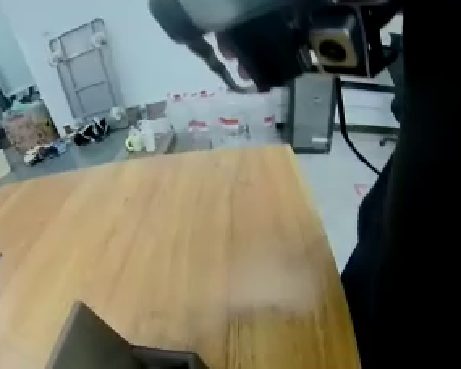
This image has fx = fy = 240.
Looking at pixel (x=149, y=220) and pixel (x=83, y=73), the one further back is pixel (x=83, y=73).
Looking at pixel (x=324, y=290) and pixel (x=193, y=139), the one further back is pixel (x=193, y=139).
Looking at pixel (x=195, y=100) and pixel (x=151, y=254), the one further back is pixel (x=195, y=100).
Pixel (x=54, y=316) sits 24.4 cm from the camera.
